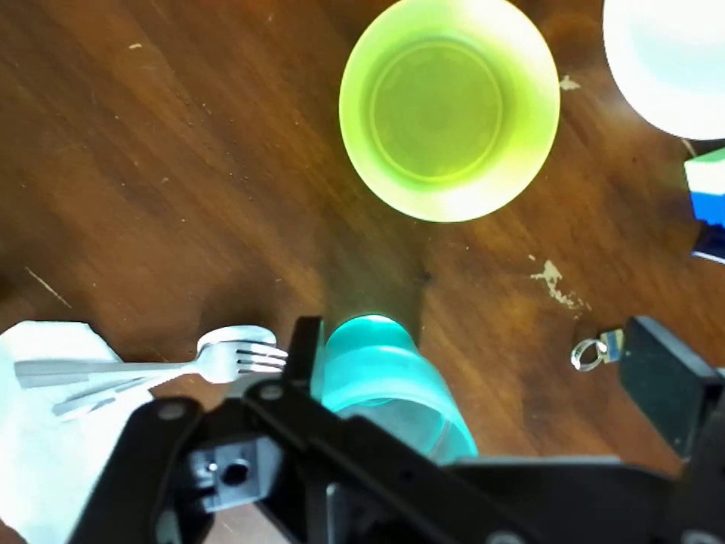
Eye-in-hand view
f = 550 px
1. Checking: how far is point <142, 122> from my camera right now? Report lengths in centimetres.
33.7 cm
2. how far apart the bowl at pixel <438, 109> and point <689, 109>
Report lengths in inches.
5.8 in
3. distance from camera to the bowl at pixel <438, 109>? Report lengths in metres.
0.341 m
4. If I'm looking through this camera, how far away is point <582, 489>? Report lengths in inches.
3.5 in
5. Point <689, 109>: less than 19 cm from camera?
Nope
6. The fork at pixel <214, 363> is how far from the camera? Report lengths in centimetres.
36.6 cm
